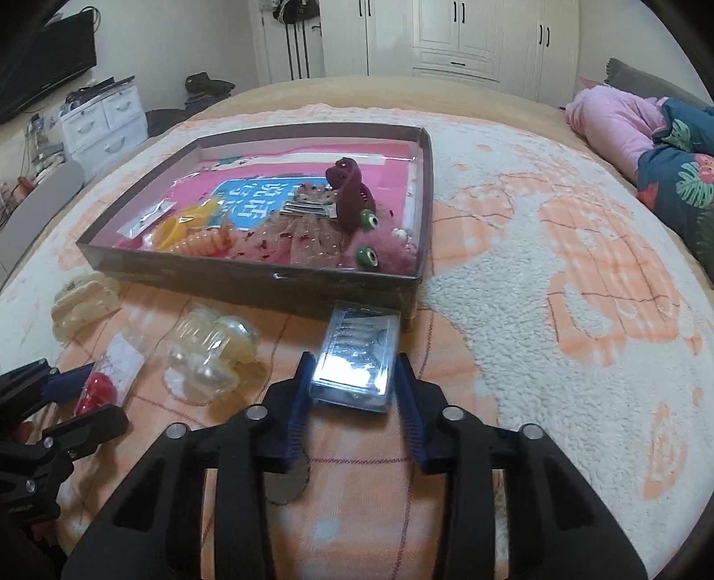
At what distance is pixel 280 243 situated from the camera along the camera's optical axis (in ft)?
0.516

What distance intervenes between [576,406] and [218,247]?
0.763ft

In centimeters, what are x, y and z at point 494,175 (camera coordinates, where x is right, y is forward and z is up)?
(14.4, 23.5, 12.2)

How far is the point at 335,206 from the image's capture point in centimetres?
15.7

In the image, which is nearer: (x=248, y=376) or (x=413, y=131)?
(x=248, y=376)

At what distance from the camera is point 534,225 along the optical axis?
18.3 cm

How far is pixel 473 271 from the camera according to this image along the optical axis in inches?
6.12

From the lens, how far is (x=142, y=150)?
1.585 ft

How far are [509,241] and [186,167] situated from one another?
37.5 cm

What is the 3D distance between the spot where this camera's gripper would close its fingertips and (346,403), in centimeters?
2.9

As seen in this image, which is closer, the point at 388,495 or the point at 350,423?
the point at 388,495

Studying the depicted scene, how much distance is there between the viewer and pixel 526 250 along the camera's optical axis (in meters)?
0.164

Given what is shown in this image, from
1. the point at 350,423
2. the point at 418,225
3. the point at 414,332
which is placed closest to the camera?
the point at 350,423

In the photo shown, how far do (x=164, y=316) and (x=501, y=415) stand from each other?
194 millimetres

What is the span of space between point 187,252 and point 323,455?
154mm

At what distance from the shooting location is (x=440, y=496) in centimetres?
7.8

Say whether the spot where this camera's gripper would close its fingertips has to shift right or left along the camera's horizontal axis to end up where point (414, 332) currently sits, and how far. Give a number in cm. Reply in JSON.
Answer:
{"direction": "right", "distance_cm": 2.9}

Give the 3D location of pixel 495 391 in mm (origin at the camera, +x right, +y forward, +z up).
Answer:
(63, 105, -43)

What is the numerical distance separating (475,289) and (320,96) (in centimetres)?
73.5

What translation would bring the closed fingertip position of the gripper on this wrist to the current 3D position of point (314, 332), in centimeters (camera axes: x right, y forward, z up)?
(-2.1, 0.7, 1.7)

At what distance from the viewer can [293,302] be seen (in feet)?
0.437

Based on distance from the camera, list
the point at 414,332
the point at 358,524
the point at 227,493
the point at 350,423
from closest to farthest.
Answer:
the point at 227,493
the point at 358,524
the point at 350,423
the point at 414,332

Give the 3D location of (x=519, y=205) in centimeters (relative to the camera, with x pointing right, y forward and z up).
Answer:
(14.6, 20.1, 7.8)

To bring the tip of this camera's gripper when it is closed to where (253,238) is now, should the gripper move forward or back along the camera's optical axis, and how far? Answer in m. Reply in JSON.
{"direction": "forward", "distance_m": 0.036}

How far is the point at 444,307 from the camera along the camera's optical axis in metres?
0.141

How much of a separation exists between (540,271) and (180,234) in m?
0.265

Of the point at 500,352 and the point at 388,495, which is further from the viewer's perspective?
the point at 500,352
